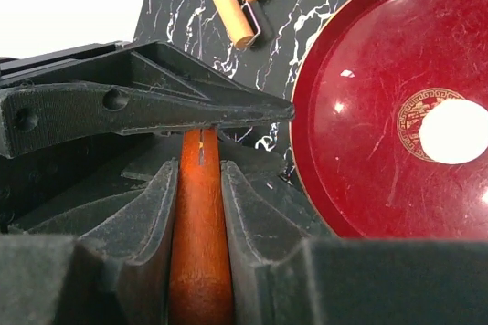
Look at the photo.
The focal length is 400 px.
gripper tip distance to the round white dumpling wrapper	31.5 centimetres.
the round red lacquered plate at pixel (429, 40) lateral position vs fingertips	Right: 22.6 centimetres.
remaining stroke from the fingertips to the round red lacquered plate	21.5 centimetres.
